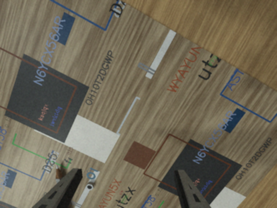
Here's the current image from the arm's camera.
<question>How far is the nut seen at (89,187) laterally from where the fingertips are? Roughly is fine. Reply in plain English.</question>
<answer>For the nut seen at (89,187): 7 centimeters left.</answer>
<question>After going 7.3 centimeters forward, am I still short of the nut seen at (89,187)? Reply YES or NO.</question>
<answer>YES.</answer>
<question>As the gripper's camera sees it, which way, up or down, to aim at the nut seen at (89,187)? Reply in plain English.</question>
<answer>Down, in the camera frame.</answer>
